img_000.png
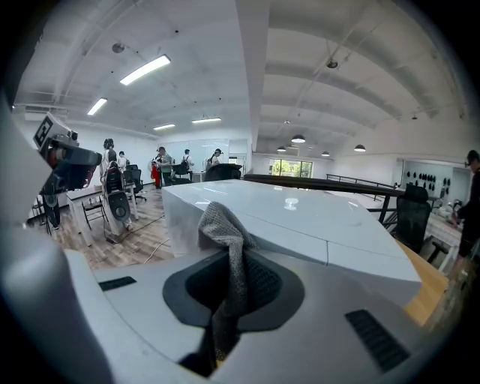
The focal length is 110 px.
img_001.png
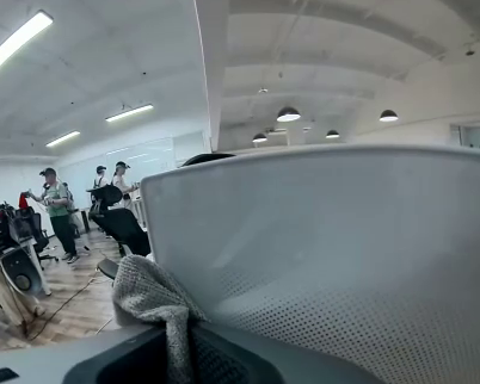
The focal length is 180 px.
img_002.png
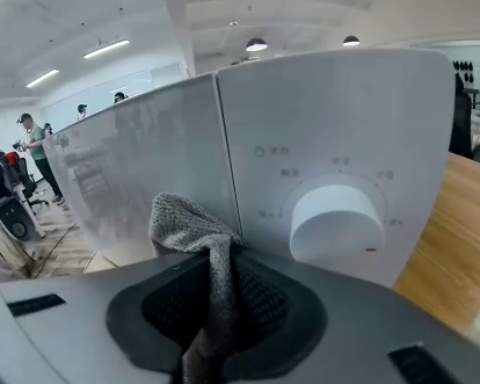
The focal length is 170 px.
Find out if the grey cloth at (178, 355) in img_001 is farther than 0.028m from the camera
yes
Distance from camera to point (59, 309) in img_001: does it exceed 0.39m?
yes
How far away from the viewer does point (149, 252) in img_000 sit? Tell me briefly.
Approximately 1.189m.
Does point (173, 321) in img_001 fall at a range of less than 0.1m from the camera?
yes
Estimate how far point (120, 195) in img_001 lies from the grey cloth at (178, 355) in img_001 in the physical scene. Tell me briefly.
Around 1.387m, point to point.
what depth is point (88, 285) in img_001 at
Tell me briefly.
Roughly 1.471m from the viewpoint.
